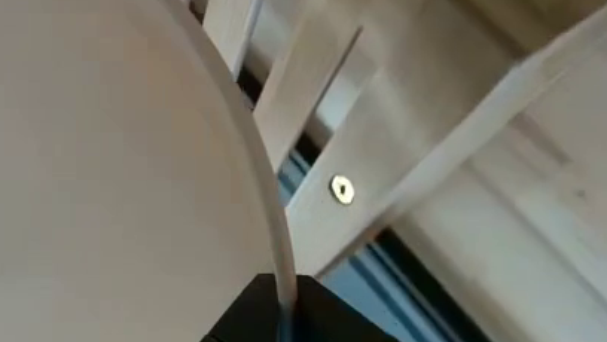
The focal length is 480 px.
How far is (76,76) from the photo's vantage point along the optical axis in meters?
0.118

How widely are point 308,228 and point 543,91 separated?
0.555 ft

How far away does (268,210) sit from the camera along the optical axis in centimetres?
9.3

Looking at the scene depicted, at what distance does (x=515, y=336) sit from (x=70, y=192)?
313 millimetres

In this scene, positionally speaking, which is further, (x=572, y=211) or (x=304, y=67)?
(x=572, y=211)

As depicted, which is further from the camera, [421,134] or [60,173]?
[60,173]

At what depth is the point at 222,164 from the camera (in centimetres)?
10.9

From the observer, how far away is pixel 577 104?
0.813 ft

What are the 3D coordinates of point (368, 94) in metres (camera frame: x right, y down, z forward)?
(0.013, -0.016, 0.106)

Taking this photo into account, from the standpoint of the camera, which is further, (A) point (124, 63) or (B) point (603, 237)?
(B) point (603, 237)

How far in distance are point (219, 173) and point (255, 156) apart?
2.0 centimetres

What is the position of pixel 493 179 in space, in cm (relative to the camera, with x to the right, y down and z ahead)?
(11.0, 0.6, 29.7)

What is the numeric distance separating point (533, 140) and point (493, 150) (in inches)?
0.93

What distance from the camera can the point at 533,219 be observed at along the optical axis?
0.290 m

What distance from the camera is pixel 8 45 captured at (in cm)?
12.1

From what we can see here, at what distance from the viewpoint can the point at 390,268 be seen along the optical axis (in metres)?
0.375

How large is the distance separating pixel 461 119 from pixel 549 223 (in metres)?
0.221

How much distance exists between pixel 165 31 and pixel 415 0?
0.051m

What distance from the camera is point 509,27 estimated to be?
8.5cm

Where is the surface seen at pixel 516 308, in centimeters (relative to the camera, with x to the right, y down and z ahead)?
(13.8, 9.0, 32.4)

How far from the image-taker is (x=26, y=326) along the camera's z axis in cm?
14.1

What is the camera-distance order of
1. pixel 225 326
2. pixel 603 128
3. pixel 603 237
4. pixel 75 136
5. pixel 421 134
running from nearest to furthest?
1. pixel 225 326
2. pixel 421 134
3. pixel 75 136
4. pixel 603 128
5. pixel 603 237

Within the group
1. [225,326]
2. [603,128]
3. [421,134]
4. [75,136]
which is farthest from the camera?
[603,128]
